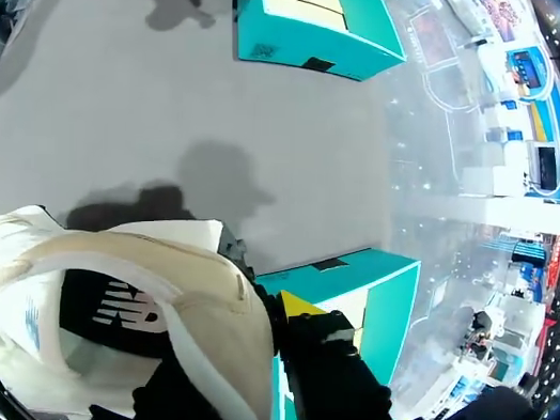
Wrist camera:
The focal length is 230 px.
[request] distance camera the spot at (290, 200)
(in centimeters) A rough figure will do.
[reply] 40cm
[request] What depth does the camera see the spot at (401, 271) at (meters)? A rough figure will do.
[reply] 0.35m
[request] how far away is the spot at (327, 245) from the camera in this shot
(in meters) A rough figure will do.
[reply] 0.44m
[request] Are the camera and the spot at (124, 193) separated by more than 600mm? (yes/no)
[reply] no
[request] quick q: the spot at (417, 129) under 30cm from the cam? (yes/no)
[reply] no
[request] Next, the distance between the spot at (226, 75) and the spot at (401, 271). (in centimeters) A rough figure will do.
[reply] 46cm
